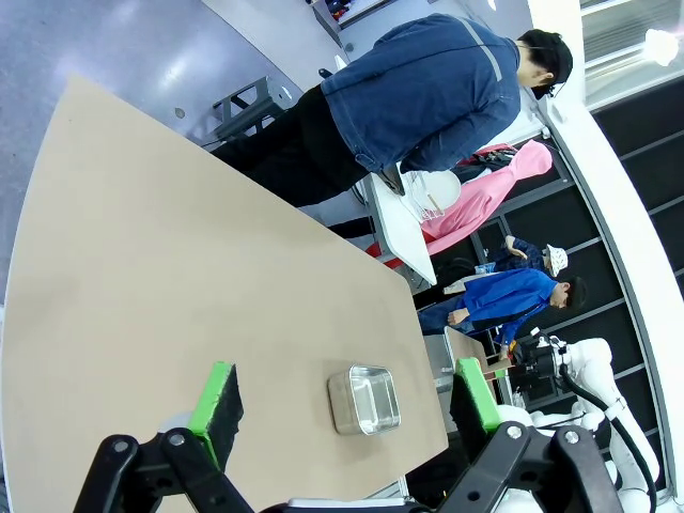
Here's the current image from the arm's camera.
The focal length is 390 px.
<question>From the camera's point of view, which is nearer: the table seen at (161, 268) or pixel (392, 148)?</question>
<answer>The table seen at (161, 268)</answer>
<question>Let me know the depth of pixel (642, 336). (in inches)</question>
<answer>118.1 inches</answer>
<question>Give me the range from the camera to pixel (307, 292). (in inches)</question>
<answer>28.5 inches</answer>
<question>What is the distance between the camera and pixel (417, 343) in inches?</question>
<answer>46.7 inches</answer>
